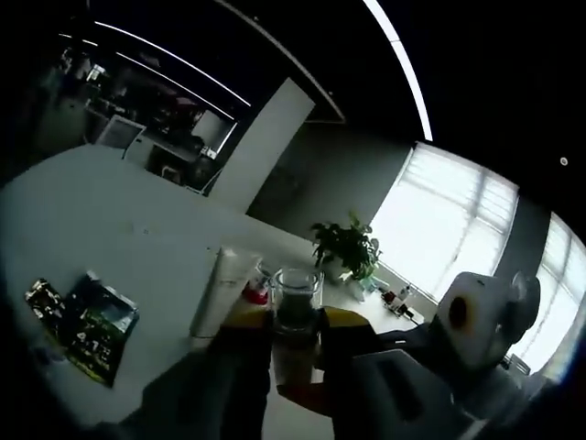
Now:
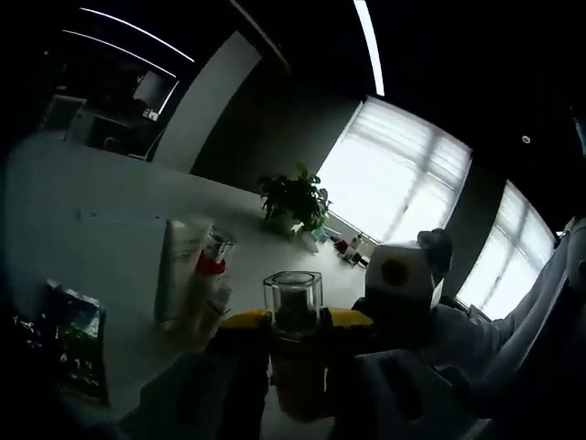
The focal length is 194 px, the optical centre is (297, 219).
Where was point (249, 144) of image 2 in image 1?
[304, 191]
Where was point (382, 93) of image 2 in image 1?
[430, 138]
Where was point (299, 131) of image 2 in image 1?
[353, 180]
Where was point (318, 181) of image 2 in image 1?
[369, 230]
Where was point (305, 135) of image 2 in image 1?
[359, 184]
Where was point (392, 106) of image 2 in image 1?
[441, 151]
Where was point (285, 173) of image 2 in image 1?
[337, 222]
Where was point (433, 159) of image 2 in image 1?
[482, 202]
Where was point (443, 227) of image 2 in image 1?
[492, 274]
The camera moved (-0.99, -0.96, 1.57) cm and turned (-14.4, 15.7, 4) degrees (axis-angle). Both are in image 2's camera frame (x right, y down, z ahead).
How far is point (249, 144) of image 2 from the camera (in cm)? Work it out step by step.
Match in image 1: (304, 191)
Lens distortion: too large to triangulate
Depth ≈ 292.1 cm
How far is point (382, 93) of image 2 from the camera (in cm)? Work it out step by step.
Match in image 1: (430, 138)
Lens distortion: too large to triangulate
Depth ≈ 189.0 cm
